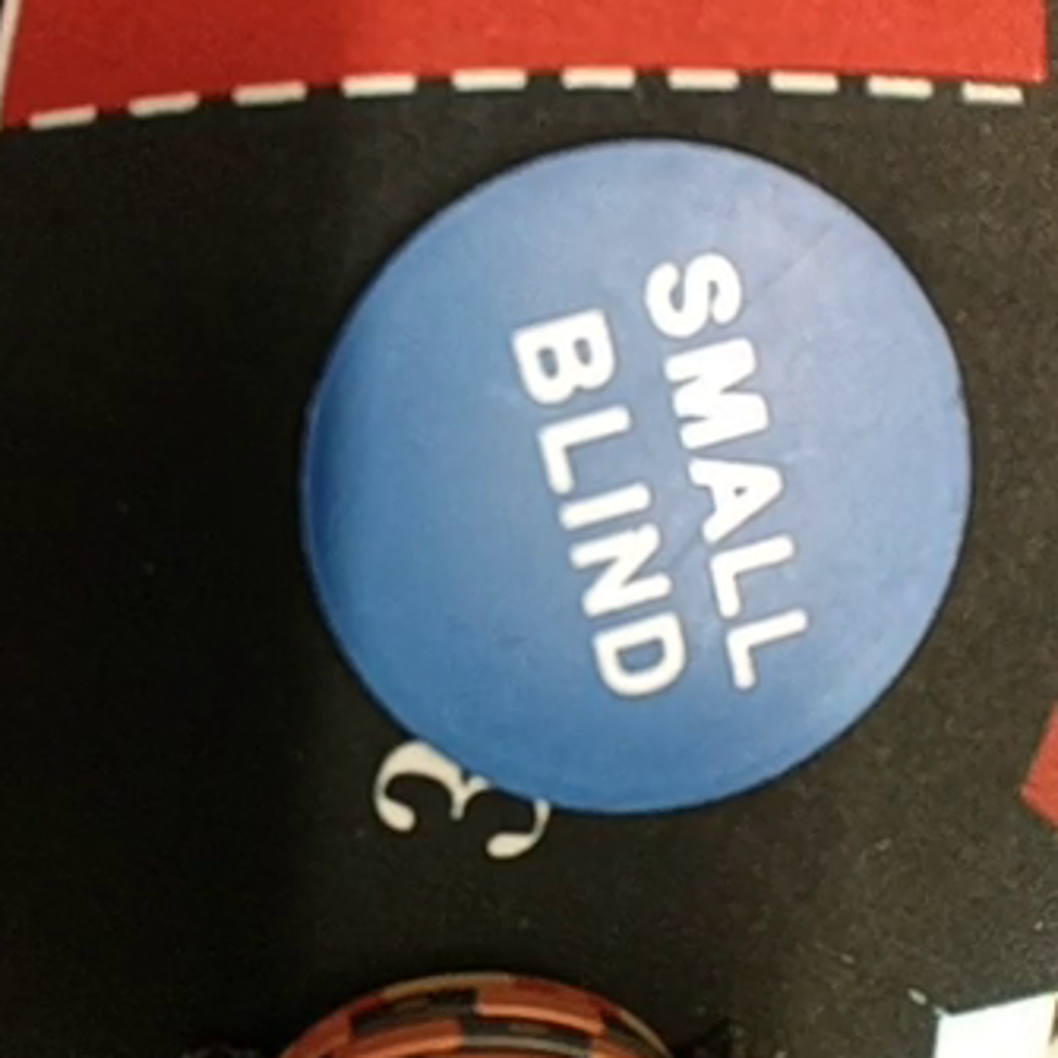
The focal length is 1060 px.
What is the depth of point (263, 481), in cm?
7.5
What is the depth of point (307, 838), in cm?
8.2
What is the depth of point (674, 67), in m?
0.068
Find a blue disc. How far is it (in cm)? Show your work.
Location: (639, 481)
Edge pixels: (457, 760), (820, 190)
Size in the image = sqrt((820 - 457)^2 + (760 - 190)^2) = 676 px
True size ≈ 4.8 cm
Distance from the camera = focal length * true size / size in the image = 1060 * 4.8 / 676 = 7.5 cm
